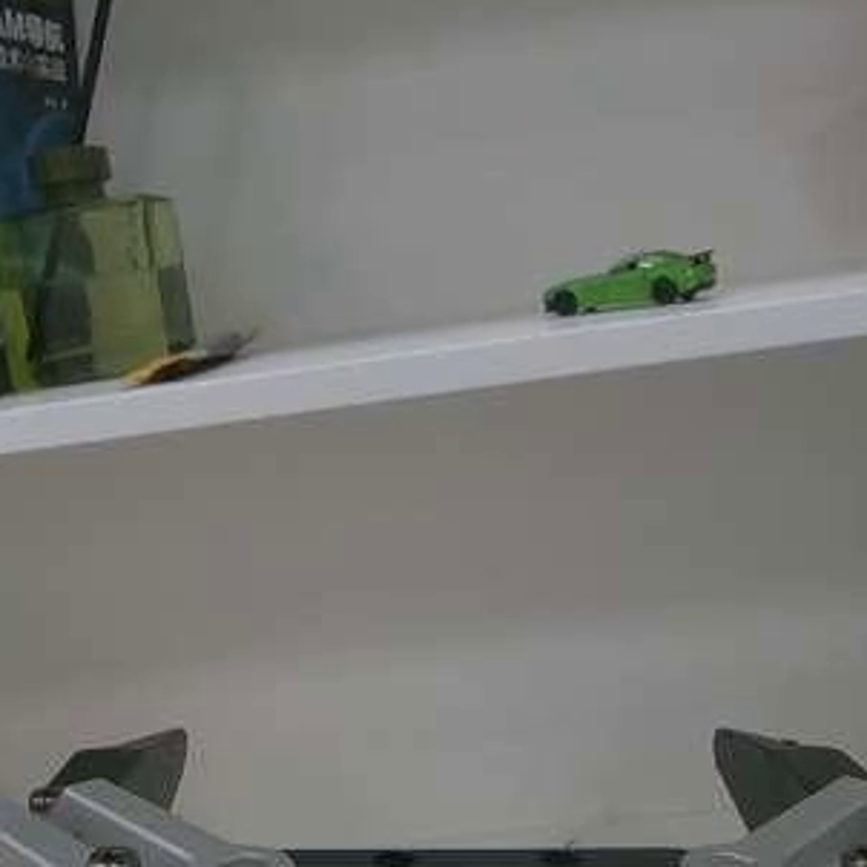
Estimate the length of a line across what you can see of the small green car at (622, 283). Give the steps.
Physical span: about 8.0 cm
Edge pixels: (544, 294), (715, 271)
Apparent span = sqrt((715 - 544)^2 + (294 - 271)^2) = 173 px
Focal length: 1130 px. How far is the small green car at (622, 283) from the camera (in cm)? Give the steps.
Distance = focal length * physical span / apparent span = 1130 * 8.0 / 173 = 52.3 cm
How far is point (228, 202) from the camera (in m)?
0.685
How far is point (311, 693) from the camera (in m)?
0.745
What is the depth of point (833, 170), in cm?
66.5
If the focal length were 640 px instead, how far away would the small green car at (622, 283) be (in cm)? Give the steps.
Distance = focal length * physical span / apparent span = 640 * 8.0 / 173 = 29.6 cm
